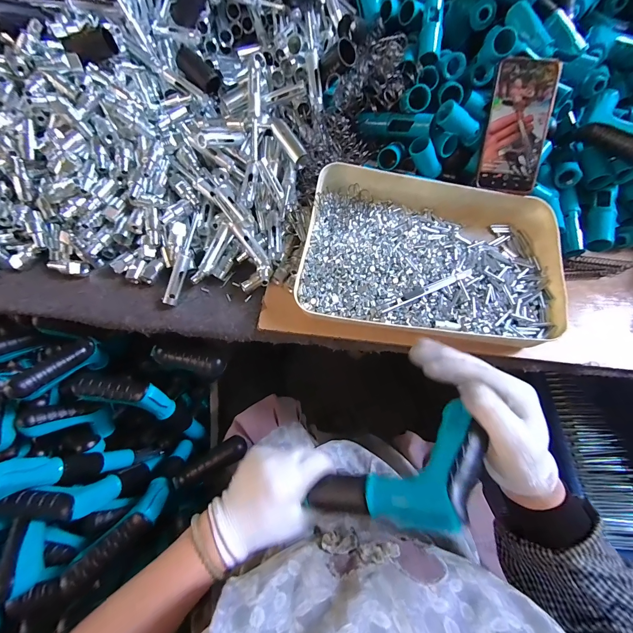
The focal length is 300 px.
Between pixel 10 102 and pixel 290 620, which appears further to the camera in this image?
pixel 10 102

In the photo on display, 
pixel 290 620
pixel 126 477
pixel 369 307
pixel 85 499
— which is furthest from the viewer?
pixel 126 477

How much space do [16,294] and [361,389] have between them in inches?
38.80

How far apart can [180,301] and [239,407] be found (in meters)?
0.330

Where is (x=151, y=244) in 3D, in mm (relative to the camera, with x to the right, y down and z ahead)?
(-234, -102, 428)

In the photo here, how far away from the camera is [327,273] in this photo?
380mm

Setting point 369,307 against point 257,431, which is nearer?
point 369,307

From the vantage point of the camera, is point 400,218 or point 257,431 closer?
point 400,218

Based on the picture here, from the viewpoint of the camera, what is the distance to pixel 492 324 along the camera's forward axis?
0.368m

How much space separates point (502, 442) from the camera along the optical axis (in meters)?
0.246

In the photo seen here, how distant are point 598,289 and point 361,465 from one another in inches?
17.59

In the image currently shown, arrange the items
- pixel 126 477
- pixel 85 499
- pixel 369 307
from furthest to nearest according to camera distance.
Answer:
pixel 126 477, pixel 85 499, pixel 369 307

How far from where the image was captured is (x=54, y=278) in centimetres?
43.7

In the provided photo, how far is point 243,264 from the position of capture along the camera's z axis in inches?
17.36

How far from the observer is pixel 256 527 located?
0.910 feet

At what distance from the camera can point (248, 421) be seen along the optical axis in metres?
0.511

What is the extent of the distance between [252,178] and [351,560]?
1.469ft

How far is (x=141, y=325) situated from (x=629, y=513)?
85.0cm

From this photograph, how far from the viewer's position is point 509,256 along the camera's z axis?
43.4 cm

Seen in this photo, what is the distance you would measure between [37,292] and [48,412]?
0.579 ft

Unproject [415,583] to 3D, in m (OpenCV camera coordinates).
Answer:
(0.075, 0.202, 0.228)

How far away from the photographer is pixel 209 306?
421mm

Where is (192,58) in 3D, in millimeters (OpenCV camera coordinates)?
(-190, -394, 459)
